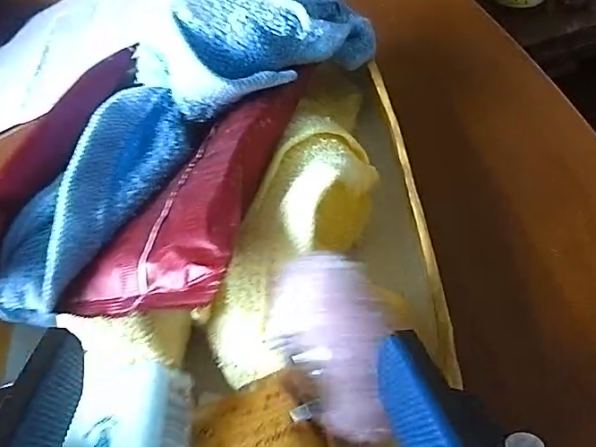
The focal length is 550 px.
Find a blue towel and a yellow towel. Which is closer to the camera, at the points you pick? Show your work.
Blue towel: at (229, 38), depth ~ 20.3 cm
Yellow towel: at (313, 196), depth ~ 17.4 cm
Depths: 17.4 < 20.3
Answer: yellow towel
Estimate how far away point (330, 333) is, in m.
0.140
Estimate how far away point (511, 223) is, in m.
0.203
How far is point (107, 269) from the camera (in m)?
0.181
